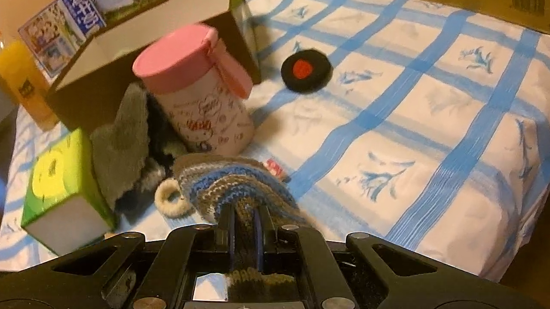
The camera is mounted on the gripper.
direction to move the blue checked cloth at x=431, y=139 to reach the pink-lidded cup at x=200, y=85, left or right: left
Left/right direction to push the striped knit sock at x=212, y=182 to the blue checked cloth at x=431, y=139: right.
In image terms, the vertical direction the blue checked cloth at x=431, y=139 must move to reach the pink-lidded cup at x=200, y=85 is up.
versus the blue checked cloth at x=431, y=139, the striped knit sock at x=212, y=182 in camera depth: closer
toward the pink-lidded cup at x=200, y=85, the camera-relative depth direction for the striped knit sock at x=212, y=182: farther
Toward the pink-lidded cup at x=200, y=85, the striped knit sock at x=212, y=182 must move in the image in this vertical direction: up.
